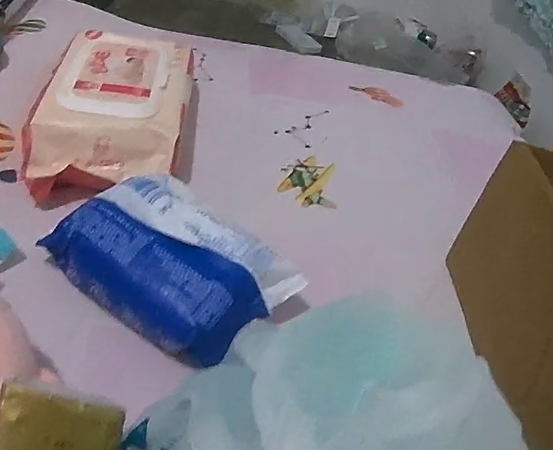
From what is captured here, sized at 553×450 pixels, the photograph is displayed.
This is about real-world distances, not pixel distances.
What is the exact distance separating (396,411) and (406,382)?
1.4 centimetres

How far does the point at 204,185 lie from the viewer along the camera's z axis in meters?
0.427

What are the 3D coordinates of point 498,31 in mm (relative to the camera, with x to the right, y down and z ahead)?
(723, -697, 1797)

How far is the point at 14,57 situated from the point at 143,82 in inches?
6.73

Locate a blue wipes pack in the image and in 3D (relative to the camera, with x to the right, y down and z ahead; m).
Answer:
[171,269], at (-0.055, 0.022, 0.298)

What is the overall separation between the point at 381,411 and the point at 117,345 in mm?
179

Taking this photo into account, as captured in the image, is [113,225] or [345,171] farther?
[345,171]

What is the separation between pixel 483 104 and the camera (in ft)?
2.211

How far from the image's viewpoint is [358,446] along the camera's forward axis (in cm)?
16.8

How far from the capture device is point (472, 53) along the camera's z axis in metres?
1.818

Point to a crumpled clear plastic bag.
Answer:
(378, 445)

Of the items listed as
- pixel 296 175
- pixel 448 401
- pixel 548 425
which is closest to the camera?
pixel 448 401

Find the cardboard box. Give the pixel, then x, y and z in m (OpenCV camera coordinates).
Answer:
[547,307], at (0.150, 0.043, 0.292)

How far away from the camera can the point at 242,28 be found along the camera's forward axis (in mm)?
1898

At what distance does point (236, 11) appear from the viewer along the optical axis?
201.4cm

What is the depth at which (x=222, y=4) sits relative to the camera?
2.038m

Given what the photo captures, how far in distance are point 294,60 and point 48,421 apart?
513 millimetres

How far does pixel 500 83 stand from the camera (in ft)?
5.772

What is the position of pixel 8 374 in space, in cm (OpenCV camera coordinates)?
(-11.6, 5.6, 21.9)

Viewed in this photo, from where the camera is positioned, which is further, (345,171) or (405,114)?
(405,114)

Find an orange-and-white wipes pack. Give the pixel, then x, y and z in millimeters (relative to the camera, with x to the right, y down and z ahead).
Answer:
(110,115), at (-115, -77, 379)
